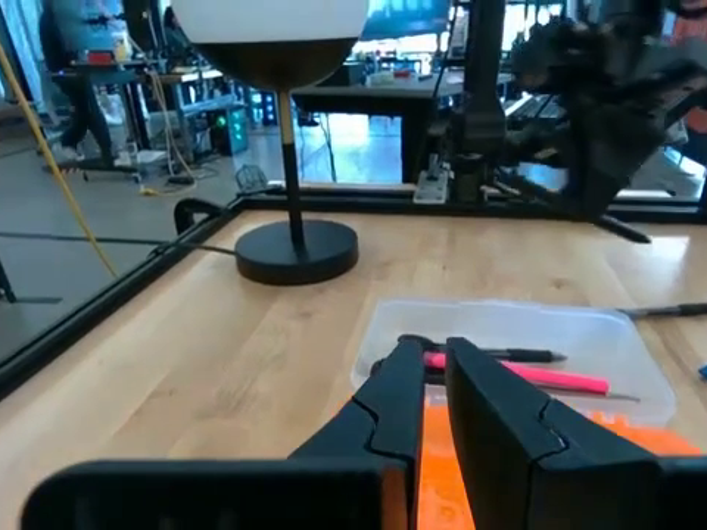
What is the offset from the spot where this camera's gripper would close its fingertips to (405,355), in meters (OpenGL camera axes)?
(-0.007, 0.002, 0.013)

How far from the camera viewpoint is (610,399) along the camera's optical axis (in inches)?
13.55

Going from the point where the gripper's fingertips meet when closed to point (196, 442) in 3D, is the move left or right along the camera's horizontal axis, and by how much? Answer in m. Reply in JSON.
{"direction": "left", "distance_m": 0.126}

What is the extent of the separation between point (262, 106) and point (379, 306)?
4.681 m

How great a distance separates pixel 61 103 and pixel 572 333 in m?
5.025

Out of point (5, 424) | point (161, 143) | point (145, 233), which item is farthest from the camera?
point (161, 143)

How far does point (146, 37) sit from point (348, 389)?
13.492ft

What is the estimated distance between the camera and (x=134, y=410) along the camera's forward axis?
1.218 ft

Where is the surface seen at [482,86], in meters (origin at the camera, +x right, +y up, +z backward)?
(0.174, 0.241, -0.633)

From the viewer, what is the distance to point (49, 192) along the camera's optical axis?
3.972m

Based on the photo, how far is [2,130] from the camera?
4430mm

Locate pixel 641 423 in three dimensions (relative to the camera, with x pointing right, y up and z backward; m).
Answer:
(0.203, -0.112, -0.320)

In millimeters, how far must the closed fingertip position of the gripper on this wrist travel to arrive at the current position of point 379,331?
344

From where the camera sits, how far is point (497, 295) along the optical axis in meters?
0.505

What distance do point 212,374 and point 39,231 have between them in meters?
3.383

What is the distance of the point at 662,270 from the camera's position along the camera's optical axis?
536 mm

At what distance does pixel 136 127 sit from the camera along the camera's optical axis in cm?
410.4

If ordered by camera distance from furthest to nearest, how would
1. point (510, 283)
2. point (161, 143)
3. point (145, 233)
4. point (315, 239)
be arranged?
point (161, 143)
point (145, 233)
point (315, 239)
point (510, 283)

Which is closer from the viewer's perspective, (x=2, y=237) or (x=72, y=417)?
(x=72, y=417)

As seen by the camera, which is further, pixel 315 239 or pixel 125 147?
pixel 125 147

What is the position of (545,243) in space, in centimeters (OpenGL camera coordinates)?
(25.8, 2.8, -62.3)

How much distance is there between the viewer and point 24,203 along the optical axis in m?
3.746

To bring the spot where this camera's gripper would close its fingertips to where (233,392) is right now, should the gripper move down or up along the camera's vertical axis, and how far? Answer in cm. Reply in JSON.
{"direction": "down", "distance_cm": 8.1}

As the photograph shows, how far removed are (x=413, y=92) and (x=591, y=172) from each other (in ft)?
2.843

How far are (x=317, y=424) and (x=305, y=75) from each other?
0.337m

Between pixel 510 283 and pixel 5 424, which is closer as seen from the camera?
pixel 5 424

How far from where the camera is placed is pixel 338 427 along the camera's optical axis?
66 millimetres
